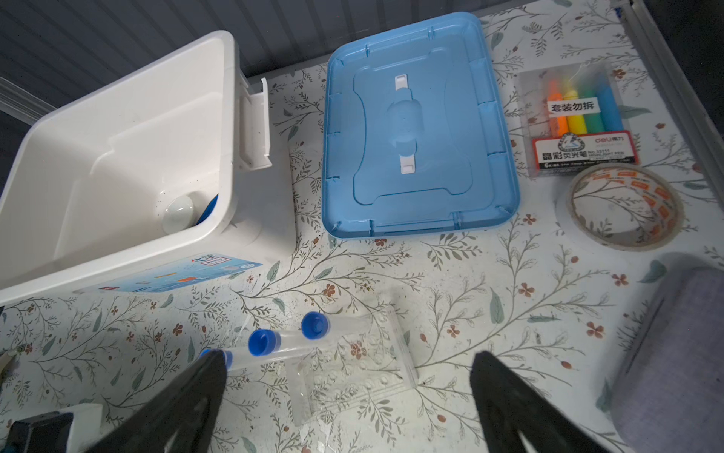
The distance separating the blue lid @ column 418, row 168 from the fingertips is 293 mm.
The arm's lateral step to align the jaws with the tape roll is 292 mm right.
Looking down the gripper's axis, the fingertips are behind the white bin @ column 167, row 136 by 335 mm.
